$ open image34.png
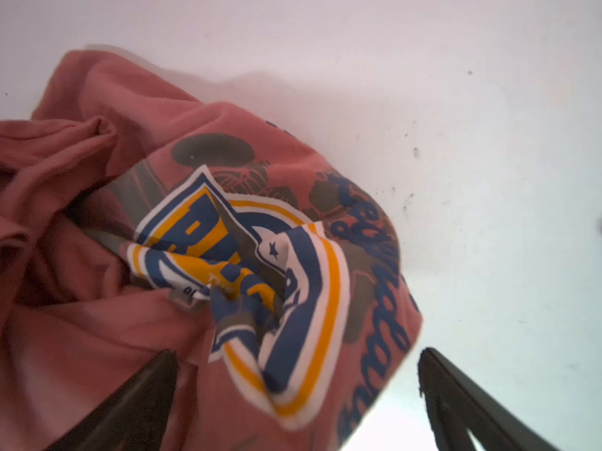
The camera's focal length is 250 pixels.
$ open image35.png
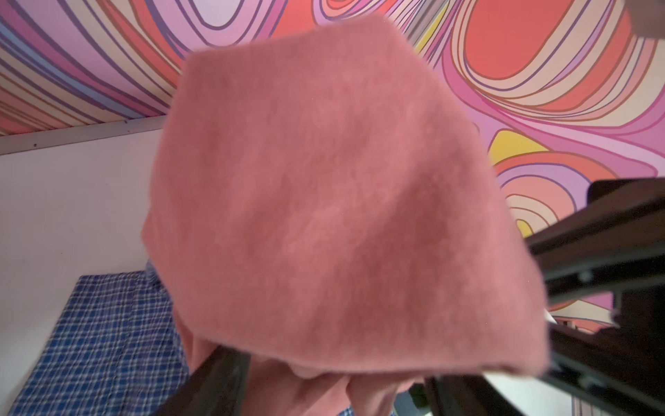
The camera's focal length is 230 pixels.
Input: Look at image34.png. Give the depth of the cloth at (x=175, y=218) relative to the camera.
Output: Approximately 11.3 cm.
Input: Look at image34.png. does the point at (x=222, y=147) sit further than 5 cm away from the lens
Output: yes
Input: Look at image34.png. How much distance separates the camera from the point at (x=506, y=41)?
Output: About 15.5 cm from the camera.
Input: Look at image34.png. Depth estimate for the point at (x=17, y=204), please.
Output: I'd estimate 10.3 cm.
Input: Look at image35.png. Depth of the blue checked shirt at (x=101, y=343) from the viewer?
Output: I'd say 17.5 cm.
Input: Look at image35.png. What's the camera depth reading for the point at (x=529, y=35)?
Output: 44.5 cm, roughly.
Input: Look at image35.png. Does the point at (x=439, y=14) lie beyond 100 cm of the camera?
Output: no
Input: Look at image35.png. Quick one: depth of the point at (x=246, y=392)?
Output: I'd estimate 9.5 cm.
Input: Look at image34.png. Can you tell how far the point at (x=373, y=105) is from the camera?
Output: 15.8 cm.
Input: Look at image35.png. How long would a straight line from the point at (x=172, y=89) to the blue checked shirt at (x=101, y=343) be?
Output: My estimate is 27.9 cm.
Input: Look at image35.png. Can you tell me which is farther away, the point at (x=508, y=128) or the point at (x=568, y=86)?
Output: The point at (x=508, y=128) sits farther back.
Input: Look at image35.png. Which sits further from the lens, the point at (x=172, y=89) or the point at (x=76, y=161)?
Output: I think the point at (x=172, y=89).
